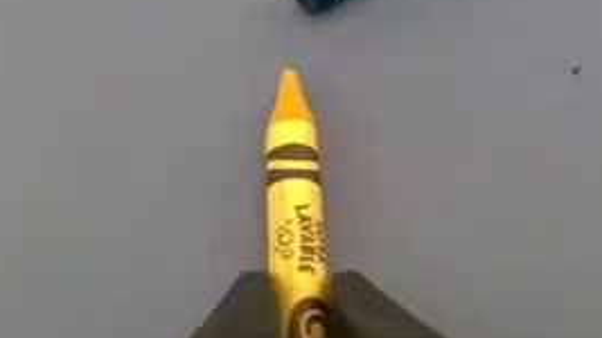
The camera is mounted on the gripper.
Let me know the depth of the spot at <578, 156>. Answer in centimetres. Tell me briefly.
Somewhere near 11.2 cm.
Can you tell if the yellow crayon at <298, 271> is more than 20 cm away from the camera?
no
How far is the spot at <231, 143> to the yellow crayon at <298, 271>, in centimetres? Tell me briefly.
Just about 2.7 cm.
